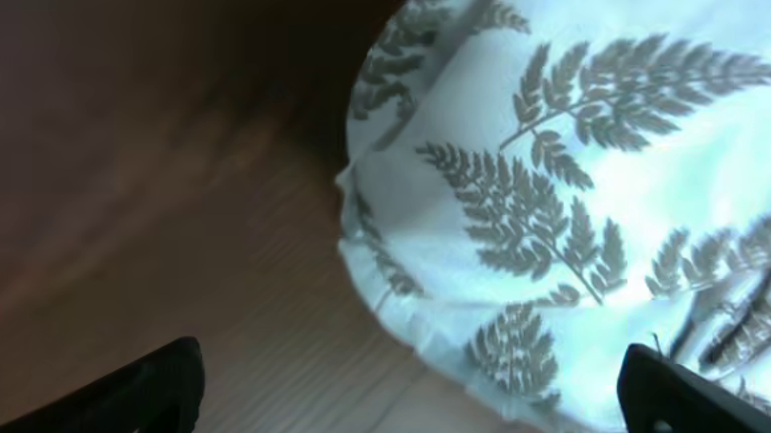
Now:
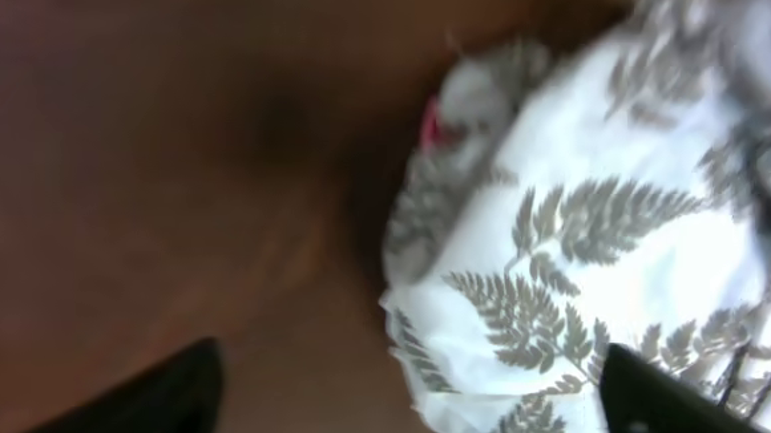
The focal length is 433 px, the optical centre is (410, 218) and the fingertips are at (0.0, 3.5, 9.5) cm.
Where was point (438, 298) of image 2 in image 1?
[408, 175]
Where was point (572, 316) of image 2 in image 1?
[579, 215]
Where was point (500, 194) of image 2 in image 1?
[503, 45]
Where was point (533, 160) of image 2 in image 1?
[553, 5]
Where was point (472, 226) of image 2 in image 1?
[462, 85]
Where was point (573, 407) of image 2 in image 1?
[566, 322]
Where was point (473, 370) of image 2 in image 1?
[448, 272]
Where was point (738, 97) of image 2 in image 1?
out of view
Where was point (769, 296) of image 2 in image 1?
out of view
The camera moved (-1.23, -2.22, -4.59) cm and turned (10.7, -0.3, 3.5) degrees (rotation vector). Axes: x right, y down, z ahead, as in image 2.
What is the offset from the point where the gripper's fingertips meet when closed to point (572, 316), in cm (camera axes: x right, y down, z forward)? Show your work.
Same point in image 1: (579, 215)
Lens distortion: small
Corrected for the turn = (579, 215) rotated by (-10.7, 0.3, -3.5) degrees = (586, 286)
Shift in y = 286 - 316 = -30 px
Pixels from centre = 286 - 218 = 68 px
Depth = (focal length * move down - pixels from centre * move ahead) / shift = (433 * (-2.22) - 68 * (-4.59)) / (-30) = (-961.26 - (-312.12)) / (-30) = -649.14 / (-30) = 21.6 cm
Right of the camera = (x - centre x) * depth / focal length = (572 - 410) * 21.6 / 433 = 8.1 cm
Down from the camera = (y - centre y) * depth / focal length = (316 - 218) * 21.6 / 433 = 4.9 cm
Offset = (right, down, depth) - fingertips = (8.1, 4.9, 21.6) - (0.0, 3.5, 9.5) = (8.1, 1.4, 12.1) cm
Between the fingers? no
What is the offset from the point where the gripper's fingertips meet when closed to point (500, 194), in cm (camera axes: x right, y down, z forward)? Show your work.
Same point in image 1: (503, 45)
Lens distortion: small
Corrected for the turn = (503, 45) rotated by (-10.7, 0.3, -3.5) degrees = (492, 128)
Shift in y = 128 - 194 = -66 px
Pixels from centre = 128 - 218 = -90 px
Depth = (focal length * move down - pixels from centre * move ahead) / shift = (433 * (-2.22) - (-90) * (-4.59)) / (-66) = (-961.26 - 413.1) / (-66) = -1374.36 / (-66) = 20.8 cm
Right of the camera = (x - centre x) * depth / focal length = (500 - 410) * 20.8 / 433 = 4.3 cm
Down from the camera = (y - centre y) * depth / focal length = (194 - 218) * 20.8 / 433 = -1.2 cm
Offset = (right, down, depth) - fingertips = (4.3, -1.2, 20.8) - (0.0, 3.5, 9.5) = (4.3, -4.7, 11.3) cm
Between the fingers? no
